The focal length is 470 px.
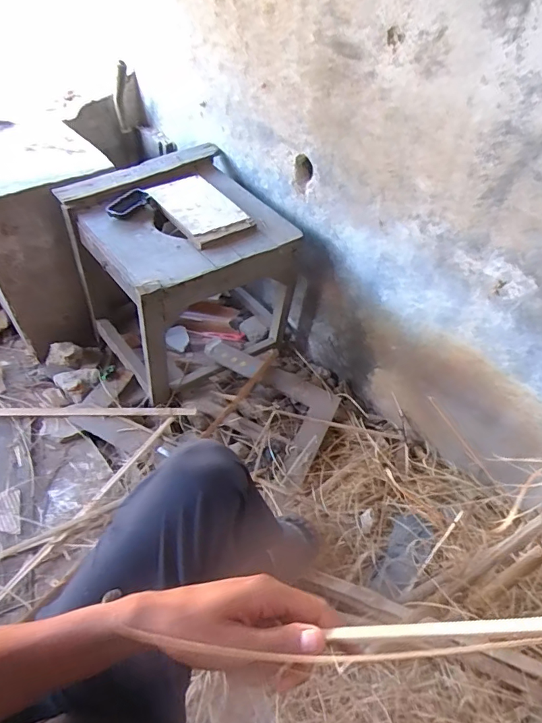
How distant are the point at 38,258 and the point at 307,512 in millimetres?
935

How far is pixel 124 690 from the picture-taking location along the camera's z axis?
0.48m

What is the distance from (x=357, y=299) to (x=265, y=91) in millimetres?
518

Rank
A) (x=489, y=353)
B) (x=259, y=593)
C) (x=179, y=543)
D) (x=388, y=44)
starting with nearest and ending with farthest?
(x=259, y=593) < (x=179, y=543) < (x=388, y=44) < (x=489, y=353)

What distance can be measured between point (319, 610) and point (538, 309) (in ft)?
2.19

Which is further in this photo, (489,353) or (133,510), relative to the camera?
(489,353)

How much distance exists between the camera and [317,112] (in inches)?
38.28

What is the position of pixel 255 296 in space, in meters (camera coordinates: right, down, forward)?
(-0.050, -0.213, 1.524)

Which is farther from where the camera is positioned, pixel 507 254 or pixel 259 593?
pixel 507 254

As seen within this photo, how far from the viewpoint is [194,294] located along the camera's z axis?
3.229ft

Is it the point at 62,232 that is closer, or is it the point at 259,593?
the point at 259,593

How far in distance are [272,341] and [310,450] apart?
35.8 centimetres

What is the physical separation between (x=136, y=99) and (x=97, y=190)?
566 millimetres

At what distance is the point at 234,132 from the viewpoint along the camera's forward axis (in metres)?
1.21

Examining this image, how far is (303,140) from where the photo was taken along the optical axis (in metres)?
1.04

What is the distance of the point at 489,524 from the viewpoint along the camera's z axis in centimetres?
101.4

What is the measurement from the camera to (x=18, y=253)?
1.20m

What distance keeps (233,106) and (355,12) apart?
0.41 m

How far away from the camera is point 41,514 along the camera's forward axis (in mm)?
1009

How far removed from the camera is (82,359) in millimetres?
1340

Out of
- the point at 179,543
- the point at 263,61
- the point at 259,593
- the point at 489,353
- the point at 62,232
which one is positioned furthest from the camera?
the point at 62,232

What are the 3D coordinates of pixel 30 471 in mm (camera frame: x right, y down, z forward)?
(-563, 257, 1091)

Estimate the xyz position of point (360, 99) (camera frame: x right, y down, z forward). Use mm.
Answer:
(170, -494, 878)
